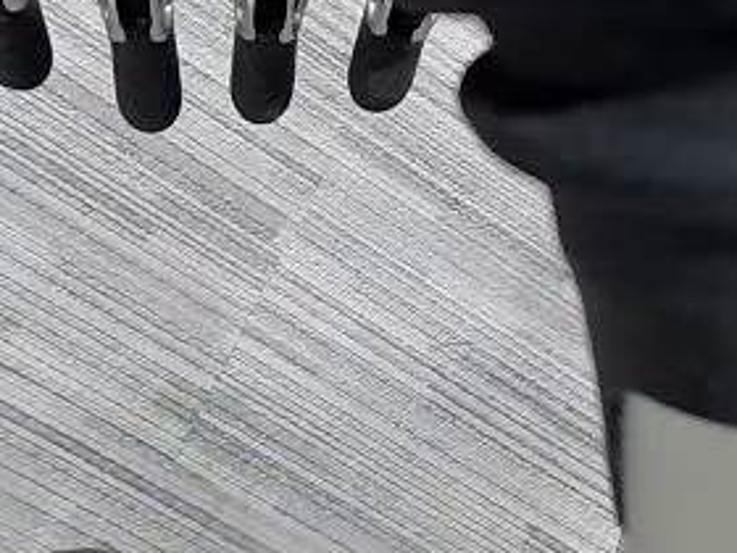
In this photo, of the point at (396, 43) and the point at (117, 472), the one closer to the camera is the point at (396, 43).
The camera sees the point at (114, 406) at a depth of 0.553 m.
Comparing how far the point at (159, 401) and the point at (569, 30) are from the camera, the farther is the point at (159, 401).
